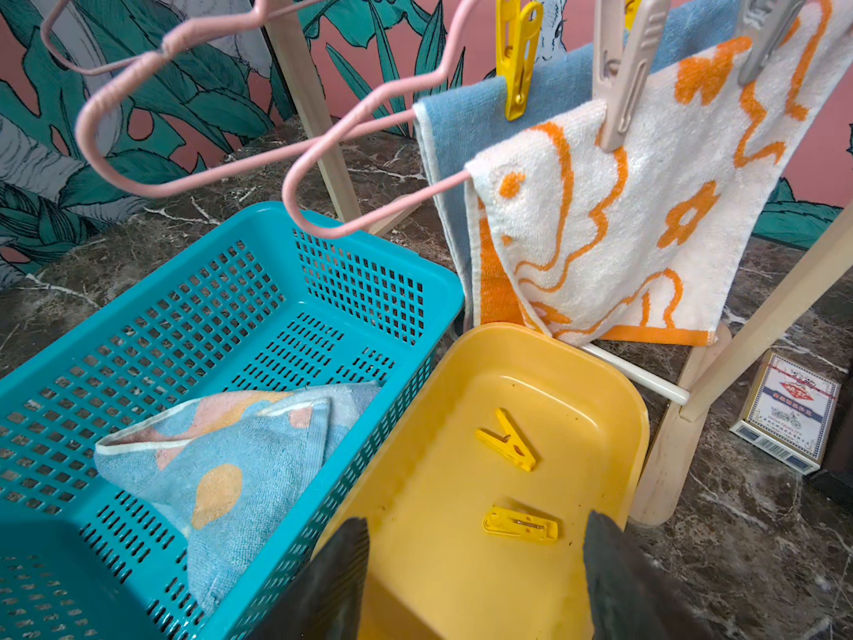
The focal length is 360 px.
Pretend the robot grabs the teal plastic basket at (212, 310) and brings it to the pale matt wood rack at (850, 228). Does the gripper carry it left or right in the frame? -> right
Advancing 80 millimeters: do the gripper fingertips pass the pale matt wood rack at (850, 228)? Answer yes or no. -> no
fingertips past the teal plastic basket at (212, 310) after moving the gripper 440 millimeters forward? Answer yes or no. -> yes
